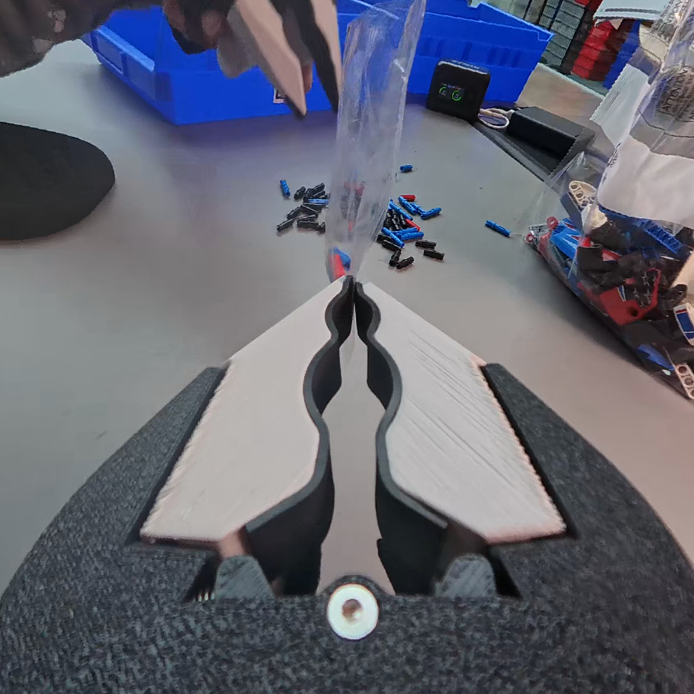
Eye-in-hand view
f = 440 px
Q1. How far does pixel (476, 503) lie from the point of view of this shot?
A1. 0.069 metres

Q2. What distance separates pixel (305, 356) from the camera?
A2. 0.099 metres

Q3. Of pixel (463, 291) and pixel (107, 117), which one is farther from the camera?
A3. Pixel (107, 117)

